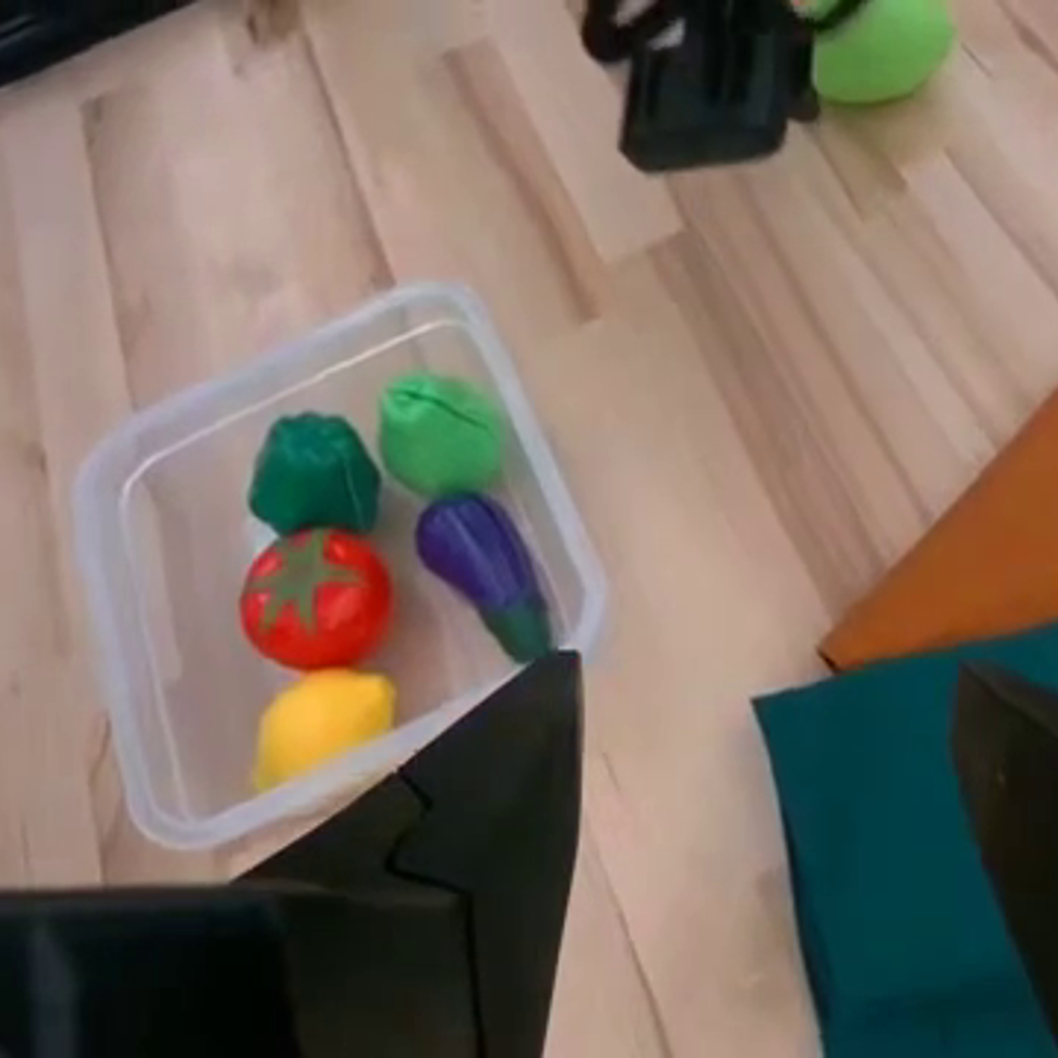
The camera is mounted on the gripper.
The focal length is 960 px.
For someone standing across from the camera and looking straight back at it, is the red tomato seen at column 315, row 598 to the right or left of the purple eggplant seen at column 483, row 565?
right
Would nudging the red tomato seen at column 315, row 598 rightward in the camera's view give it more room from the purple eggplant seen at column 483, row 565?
no
